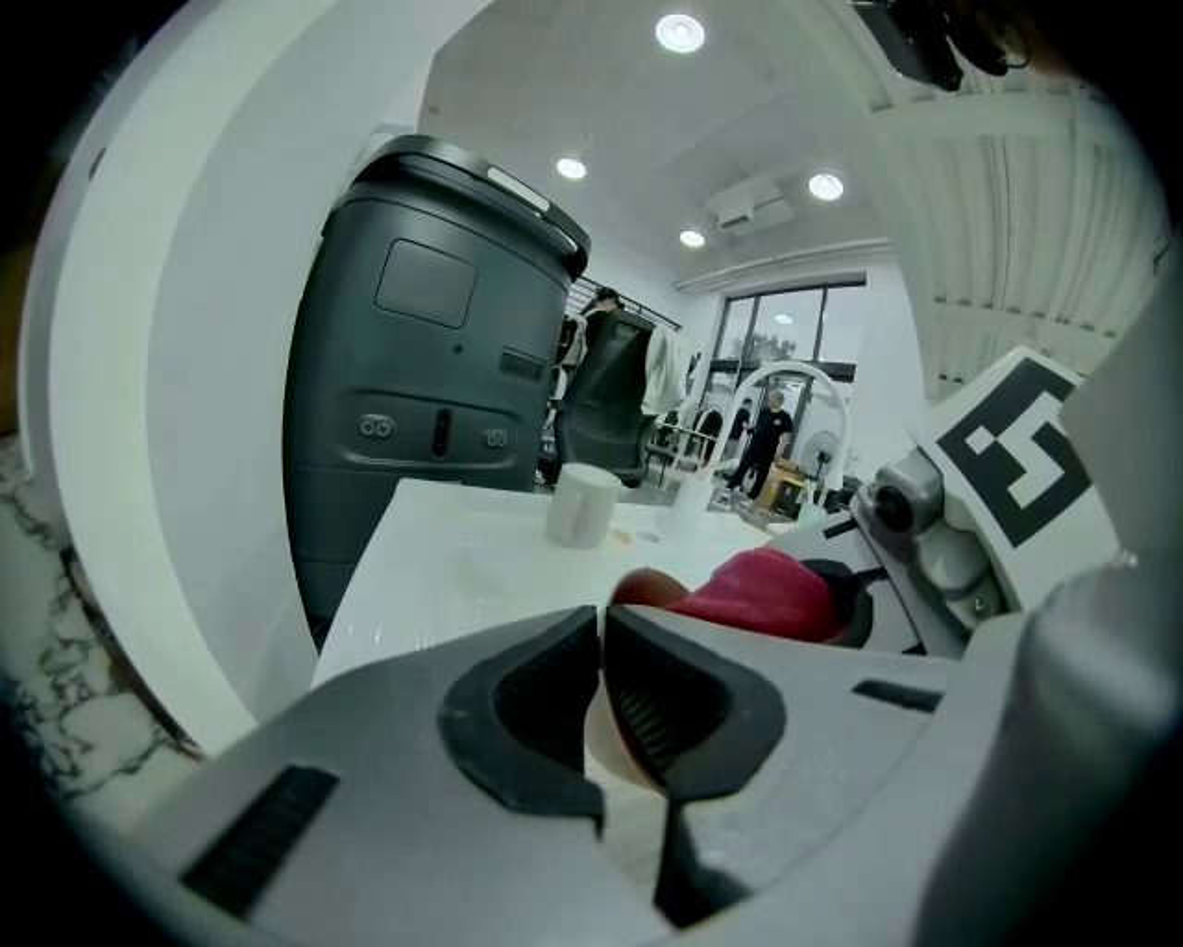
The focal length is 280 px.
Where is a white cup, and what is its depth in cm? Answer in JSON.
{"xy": [585, 504], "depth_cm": 33.5}
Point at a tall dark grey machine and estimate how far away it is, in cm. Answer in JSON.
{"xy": [435, 389], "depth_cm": 44.9}
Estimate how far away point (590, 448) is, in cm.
103.8
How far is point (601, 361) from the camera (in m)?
0.882
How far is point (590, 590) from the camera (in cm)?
28.9
